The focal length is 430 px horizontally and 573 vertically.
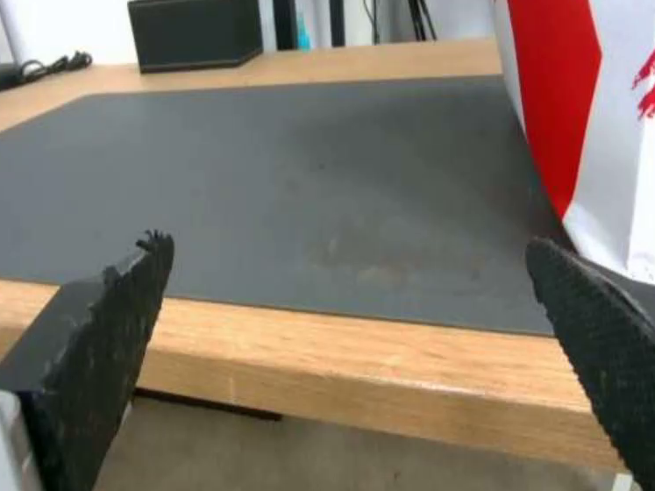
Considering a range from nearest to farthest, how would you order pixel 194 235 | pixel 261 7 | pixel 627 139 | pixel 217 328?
pixel 627 139
pixel 217 328
pixel 194 235
pixel 261 7

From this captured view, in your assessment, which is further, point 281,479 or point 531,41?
point 281,479

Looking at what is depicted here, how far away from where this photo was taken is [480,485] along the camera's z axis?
3.347ft

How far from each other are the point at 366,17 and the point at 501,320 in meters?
1.84

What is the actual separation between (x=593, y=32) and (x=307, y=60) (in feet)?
1.92

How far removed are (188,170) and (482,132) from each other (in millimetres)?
269

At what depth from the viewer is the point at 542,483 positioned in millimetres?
1004

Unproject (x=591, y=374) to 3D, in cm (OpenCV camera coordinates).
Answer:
(6.1, 2.2, 10.0)

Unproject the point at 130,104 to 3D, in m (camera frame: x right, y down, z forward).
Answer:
(-0.277, -0.148, 0.593)

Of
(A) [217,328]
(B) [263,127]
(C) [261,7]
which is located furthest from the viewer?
(C) [261,7]

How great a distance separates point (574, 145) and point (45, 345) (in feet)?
0.72

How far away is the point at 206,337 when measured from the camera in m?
0.23

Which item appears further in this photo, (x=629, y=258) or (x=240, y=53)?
(x=240, y=53)

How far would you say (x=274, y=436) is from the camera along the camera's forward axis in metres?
1.18

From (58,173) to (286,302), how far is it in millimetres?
318

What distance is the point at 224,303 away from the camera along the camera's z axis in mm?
248

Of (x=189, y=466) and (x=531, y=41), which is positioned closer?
(x=531, y=41)

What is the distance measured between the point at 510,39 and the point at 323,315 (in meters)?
0.15

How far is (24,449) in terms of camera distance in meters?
0.07

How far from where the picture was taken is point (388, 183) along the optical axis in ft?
1.09

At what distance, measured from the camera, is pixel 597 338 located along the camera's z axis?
0.10 metres

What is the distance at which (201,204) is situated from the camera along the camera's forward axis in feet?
1.11

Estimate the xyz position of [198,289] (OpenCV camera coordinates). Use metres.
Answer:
(-0.078, 0.020, 0.257)
